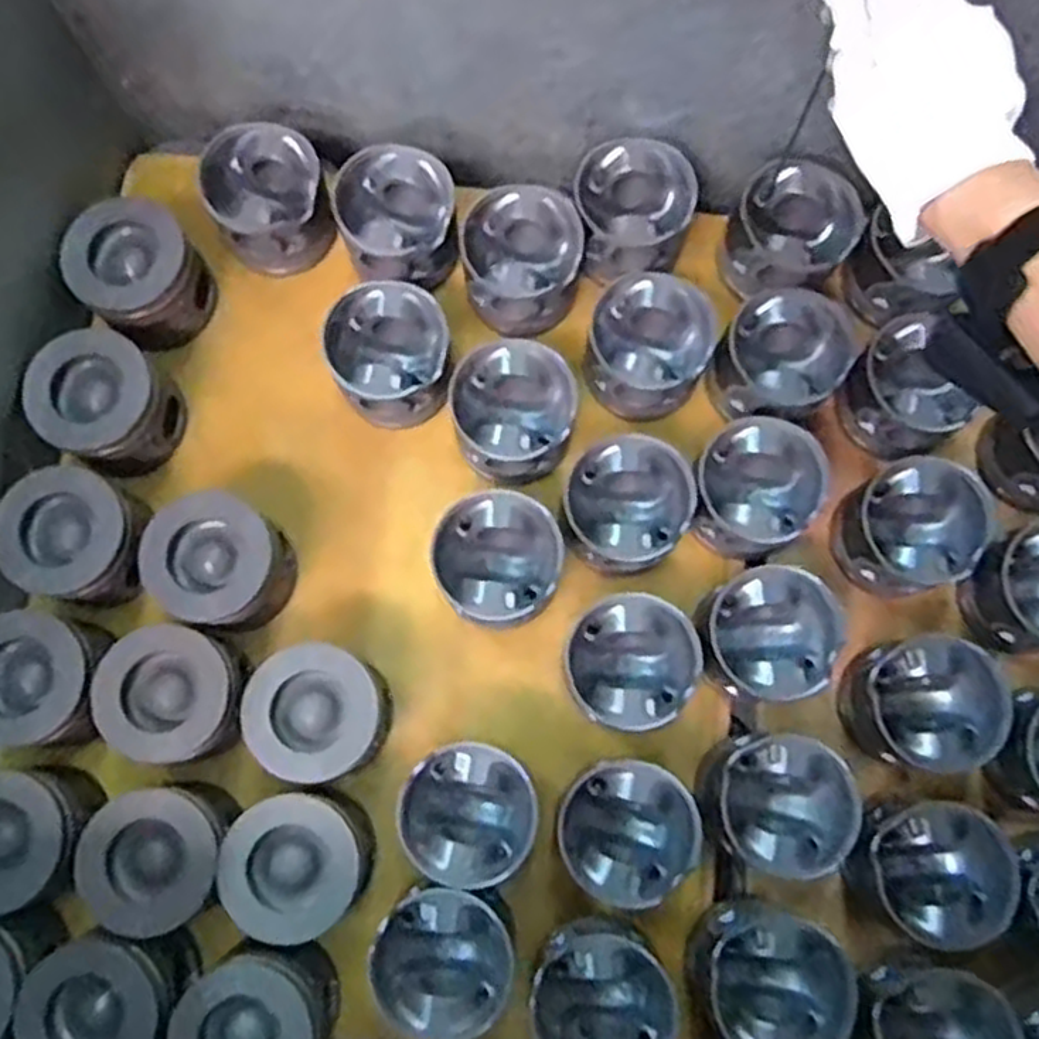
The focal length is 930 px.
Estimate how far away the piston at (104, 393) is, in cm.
68.0
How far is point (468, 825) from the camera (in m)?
0.59
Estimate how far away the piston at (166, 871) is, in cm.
61.6
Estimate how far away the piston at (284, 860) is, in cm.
61.8
